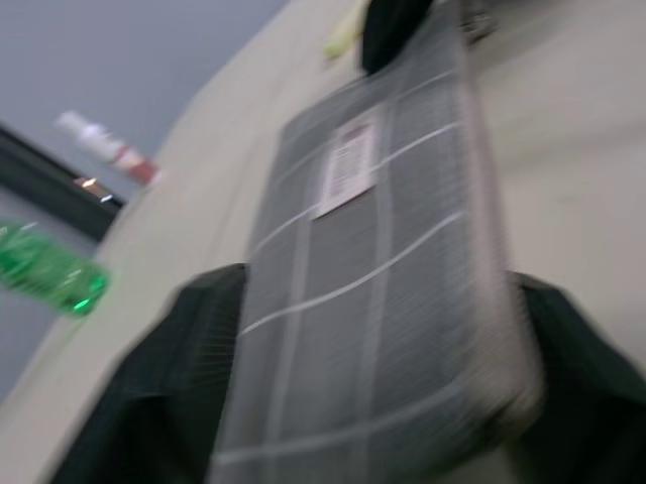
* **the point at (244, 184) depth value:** 307 mm.
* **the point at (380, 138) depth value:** 150 mm.
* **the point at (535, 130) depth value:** 121 mm.
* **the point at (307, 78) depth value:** 343 mm.
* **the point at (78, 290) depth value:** 414 mm.
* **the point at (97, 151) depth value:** 545 mm.
